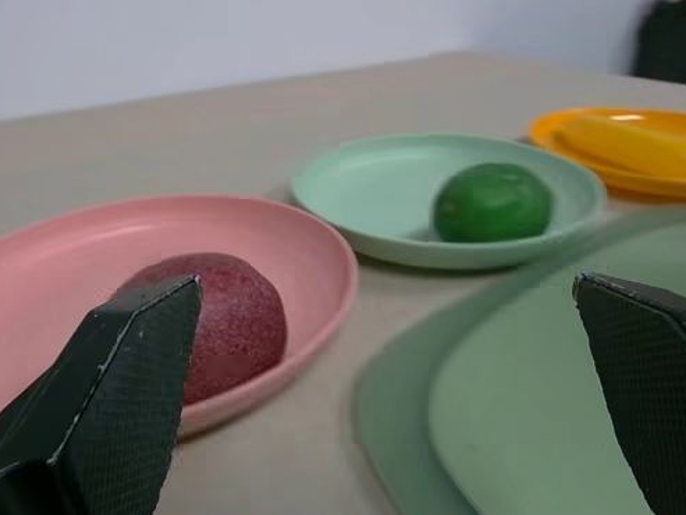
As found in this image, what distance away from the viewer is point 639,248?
1.001ft

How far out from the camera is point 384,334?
241 millimetres

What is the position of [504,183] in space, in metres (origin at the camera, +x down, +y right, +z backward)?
(-0.038, 0.081, -0.276)

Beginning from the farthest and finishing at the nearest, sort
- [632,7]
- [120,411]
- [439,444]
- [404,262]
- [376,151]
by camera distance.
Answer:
[632,7]
[376,151]
[404,262]
[439,444]
[120,411]

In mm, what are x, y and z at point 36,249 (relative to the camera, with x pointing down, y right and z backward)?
(-4, -162, -287)

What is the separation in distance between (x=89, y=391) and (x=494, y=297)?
22.7cm

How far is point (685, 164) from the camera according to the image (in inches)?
14.69

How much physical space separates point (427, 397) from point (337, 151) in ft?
0.739

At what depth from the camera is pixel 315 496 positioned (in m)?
0.172

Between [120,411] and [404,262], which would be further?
[404,262]

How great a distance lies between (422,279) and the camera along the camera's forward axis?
0.919ft

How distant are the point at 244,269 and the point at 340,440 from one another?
7.4 centimetres

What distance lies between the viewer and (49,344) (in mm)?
237

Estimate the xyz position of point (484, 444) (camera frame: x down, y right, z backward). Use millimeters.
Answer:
(62, 47, -183)

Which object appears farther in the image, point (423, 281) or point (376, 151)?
point (376, 151)

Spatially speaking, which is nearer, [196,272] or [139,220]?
[196,272]

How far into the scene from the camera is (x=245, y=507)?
17.1 cm

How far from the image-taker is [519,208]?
10.76 inches

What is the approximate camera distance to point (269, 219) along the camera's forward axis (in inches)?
11.84

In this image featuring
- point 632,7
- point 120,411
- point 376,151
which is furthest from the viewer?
point 632,7

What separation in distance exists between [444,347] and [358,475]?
0.073m

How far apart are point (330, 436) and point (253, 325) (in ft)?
0.157

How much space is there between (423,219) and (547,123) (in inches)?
7.81
